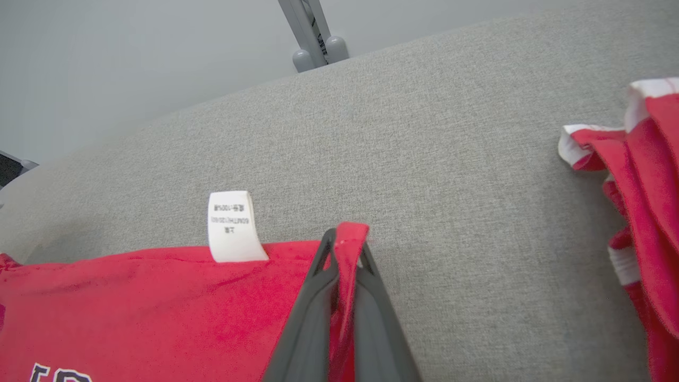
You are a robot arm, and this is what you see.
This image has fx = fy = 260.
<question>What's the range from the camera to point <287, 101> in inches?</question>
<answer>10.2 inches</answer>
<question>Any idea how far point <287, 101> is from point <305, 229> in inches?</question>
<answer>5.9 inches</answer>
<question>distance from camera to point <276, 153> in inches?</question>
<answer>8.7 inches</answer>
<question>Would point <557, 281> be farther from the viewpoint than point <421, 148>? Yes or no?</question>
<answer>no</answer>
<question>What's the z-distance of point <305, 229> from the camera in inches?</question>
<answer>7.0 inches</answer>
<question>Range to point <470, 305> in inches?</question>
<answer>5.2 inches</answer>
